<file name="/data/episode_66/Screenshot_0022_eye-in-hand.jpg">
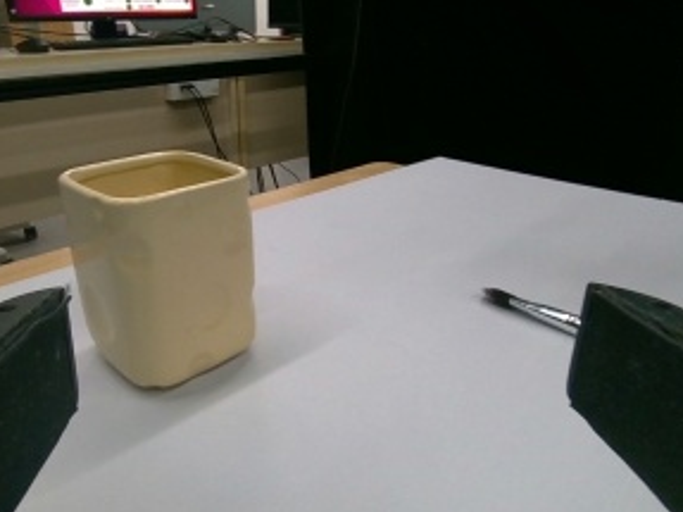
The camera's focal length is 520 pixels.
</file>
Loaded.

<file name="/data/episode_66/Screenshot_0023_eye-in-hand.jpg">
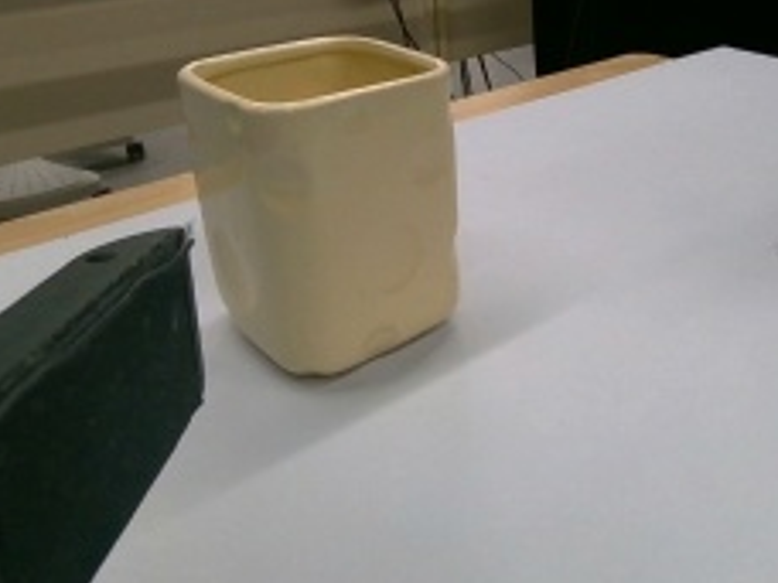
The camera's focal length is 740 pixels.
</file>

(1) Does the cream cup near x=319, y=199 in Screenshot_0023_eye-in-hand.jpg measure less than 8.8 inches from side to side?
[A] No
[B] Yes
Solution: [B]
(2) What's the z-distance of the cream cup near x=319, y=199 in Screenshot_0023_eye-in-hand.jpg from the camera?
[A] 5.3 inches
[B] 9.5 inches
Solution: [B]
